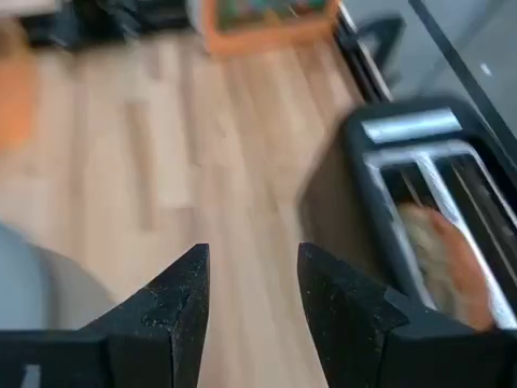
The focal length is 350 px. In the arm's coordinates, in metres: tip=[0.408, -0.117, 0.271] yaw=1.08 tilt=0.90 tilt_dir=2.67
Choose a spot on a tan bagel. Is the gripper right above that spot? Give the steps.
Tan bagel: at (444, 260)
Going straight down, the gripper lands at: (242, 355)
Gap right in the image ~ 0.121 m
Gap up in the image ~ 0.034 m
Image right, in the arm's axes = (cos(yaw), sin(yaw)) = (cos(1.08), sin(1.08)) = (0.471, 0.882)
Image up, in the arm's axes = (-sin(yaw), cos(yaw)) = (-0.882, 0.471)
Move = gap right * image right + gap up * image up = 0.121 * (0.471, 0.882) + 0.034 * (-0.882, 0.471) = (0.027, 0.123) m
Target = tip + move = (0.408, -0.117) + (0.027, 0.123) = (0.435, 0.006) m
Length of the move = sqrt(0.027**2 + 0.123**2) = 0.126 m
Lined up (within 0.02 m)? 0.126 >= 0.02, so no
